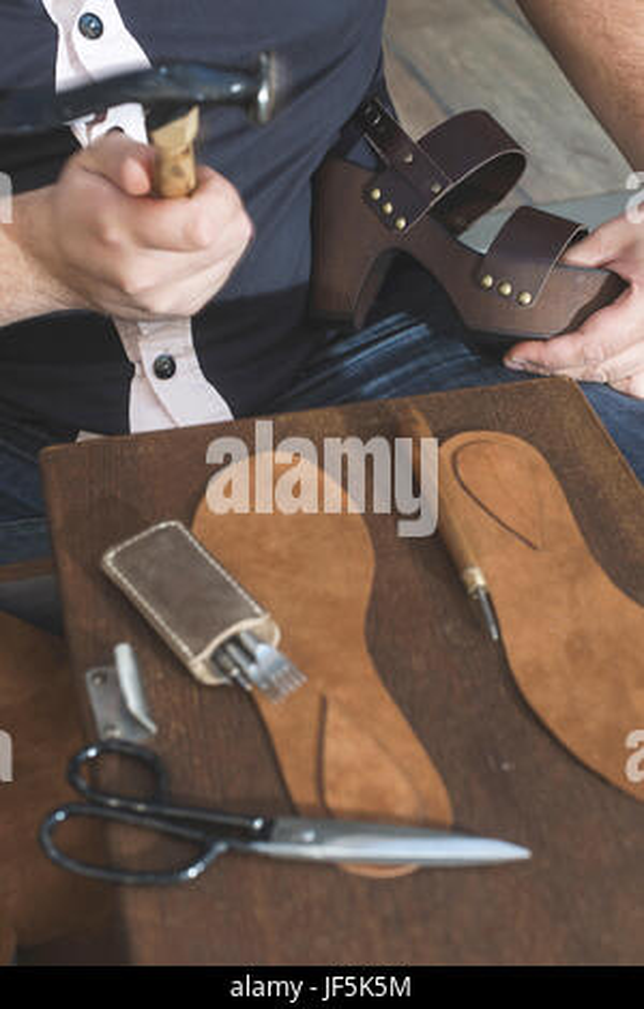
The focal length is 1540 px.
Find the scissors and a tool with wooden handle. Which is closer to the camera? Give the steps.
Scissors: at (252, 829), depth: about 72.0 cm
Tool with wooden handle: at (451, 524), depth: about 83.4 cm
Comparison: 72.0 < 83.4
Closer to the camera: scissors
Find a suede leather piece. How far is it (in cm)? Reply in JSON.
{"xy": [335, 664], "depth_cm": 78.7}
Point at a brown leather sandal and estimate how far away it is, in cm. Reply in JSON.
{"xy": [434, 228], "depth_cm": 103.8}
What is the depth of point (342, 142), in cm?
108.1
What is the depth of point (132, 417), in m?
1.051
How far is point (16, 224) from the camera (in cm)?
92.8
